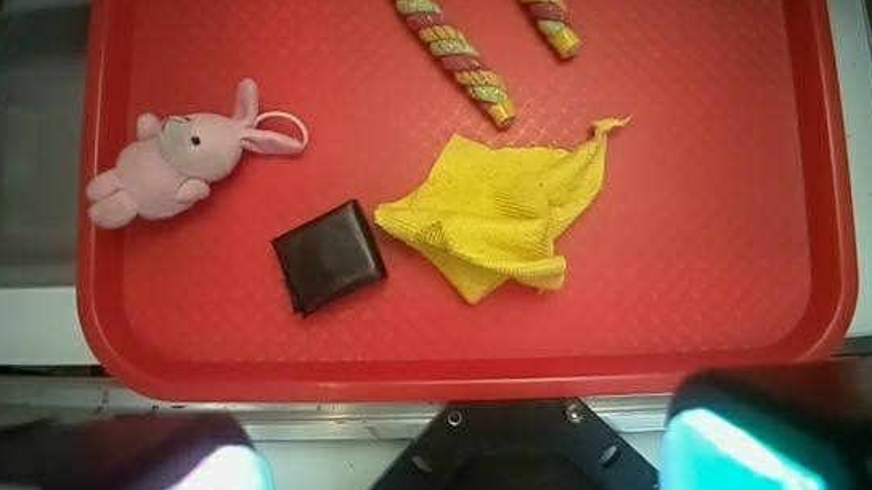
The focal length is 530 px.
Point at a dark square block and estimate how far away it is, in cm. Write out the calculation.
Position in the image: (328, 259)
Edges: (284, 279), (372, 236)
Size in pixels = √((372 − 284)² + (279 − 236)²) = 98 px
Real size ≈ 4.7 cm
Distance from the camera = focal length × real size / size in pixels = 530 × 4.7 / 98 = 25.4 cm
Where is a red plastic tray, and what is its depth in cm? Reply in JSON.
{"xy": [818, 167], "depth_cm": 27.9}
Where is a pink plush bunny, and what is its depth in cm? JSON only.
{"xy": [183, 155], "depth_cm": 24.7}
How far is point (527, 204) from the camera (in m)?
0.255
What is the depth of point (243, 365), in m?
0.267
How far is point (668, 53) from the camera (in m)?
0.291
